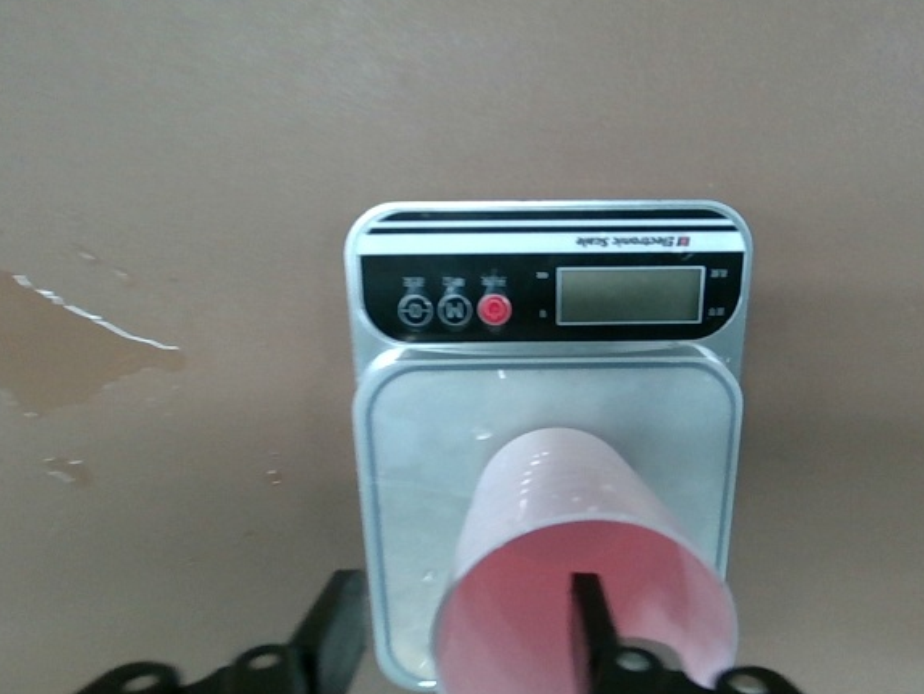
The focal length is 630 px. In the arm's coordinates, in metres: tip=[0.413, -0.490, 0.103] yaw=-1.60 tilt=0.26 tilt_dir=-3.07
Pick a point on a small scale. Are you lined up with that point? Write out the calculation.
Small scale: pixel (420, 459)
Going straight down, the gripper lands at: (466, 605)
Gap right in the picture ≈ -0.020 m
Gap up in the picture ≈ 0.001 m
Picture right, in the arm's axes = (cos(yaw), sin(yaw)) = (cos(-1.60), sin(-1.60)) = (-0.029, -1.000)
Picture up, in the arm's axes = (-sin(yaw), cos(yaw)) = (1.000, -0.029)
Move = gap right × picture right + gap up × picture up = -0.020 × (-0.029, -1.000) + 0.001 × (1.000, -0.029) = (0.002, 0.020) m
New position = tip + move = (0.413, -0.490) + (0.002, 0.020) = (0.415, -0.470) m
Distance to move = √(0.002² + 0.020²) = 0.02010 m
Lined up (within 0.02 m)? 0.02010 ≥ 0.02, so no
